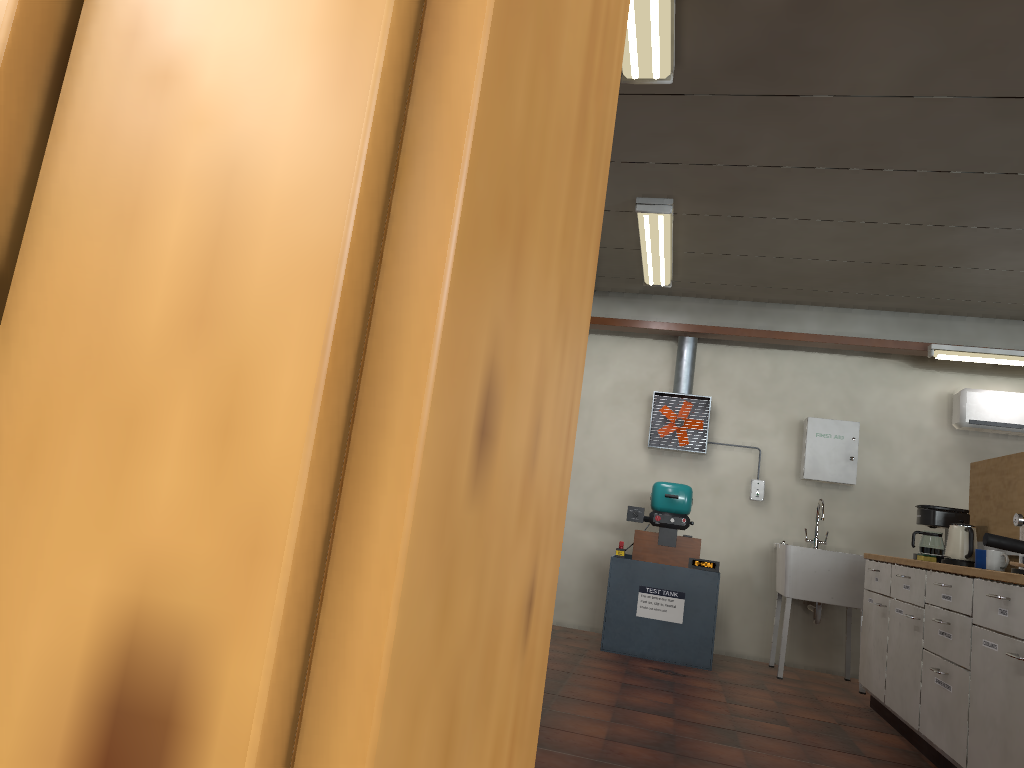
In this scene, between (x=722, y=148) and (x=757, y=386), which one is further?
(x=757, y=386)

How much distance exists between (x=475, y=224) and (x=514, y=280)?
5.1 cm

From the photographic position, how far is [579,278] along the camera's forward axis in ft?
1.270

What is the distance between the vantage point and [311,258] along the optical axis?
17.4cm

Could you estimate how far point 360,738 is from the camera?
16.5 cm

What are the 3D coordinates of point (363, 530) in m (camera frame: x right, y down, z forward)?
(-0.035, 0.035, 0.174)

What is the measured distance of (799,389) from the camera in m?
5.628

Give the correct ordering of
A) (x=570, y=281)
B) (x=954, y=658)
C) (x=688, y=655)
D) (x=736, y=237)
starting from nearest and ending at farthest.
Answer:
(x=570, y=281) → (x=954, y=658) → (x=736, y=237) → (x=688, y=655)

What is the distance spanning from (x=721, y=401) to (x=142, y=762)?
5834 mm

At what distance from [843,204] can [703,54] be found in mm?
1466

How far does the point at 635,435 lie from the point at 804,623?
5.984 ft

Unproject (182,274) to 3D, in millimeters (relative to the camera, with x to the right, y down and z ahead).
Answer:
(-81, -27, 181)

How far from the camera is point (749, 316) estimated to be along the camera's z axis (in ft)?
18.090

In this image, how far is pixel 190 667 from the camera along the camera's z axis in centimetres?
16.1

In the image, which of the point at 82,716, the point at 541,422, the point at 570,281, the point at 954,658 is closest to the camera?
the point at 82,716

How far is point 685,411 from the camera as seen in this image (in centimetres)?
563.7

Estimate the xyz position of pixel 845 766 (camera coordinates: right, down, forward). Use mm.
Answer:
(1385, 1588, 3040)

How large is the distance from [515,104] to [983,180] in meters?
3.892

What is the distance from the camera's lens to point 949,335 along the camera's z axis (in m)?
5.198

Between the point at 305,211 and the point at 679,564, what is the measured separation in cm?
499.7

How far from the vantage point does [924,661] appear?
3.301m

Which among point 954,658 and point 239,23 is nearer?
point 239,23

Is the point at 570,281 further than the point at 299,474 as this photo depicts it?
Yes
